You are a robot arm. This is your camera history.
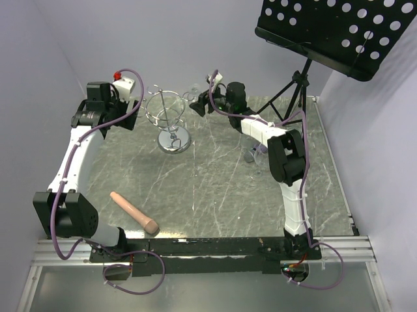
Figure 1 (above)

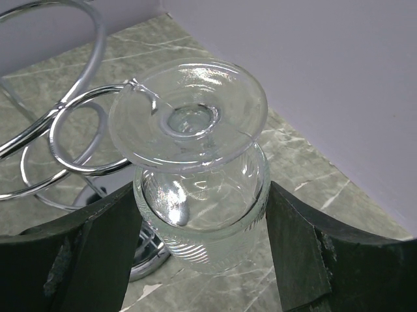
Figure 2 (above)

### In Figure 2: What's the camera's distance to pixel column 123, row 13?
0.588 m

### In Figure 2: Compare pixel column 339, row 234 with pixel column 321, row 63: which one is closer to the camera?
Pixel column 339, row 234

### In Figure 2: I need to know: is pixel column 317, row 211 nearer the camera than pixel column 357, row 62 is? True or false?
True

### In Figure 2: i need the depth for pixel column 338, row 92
0.308 m

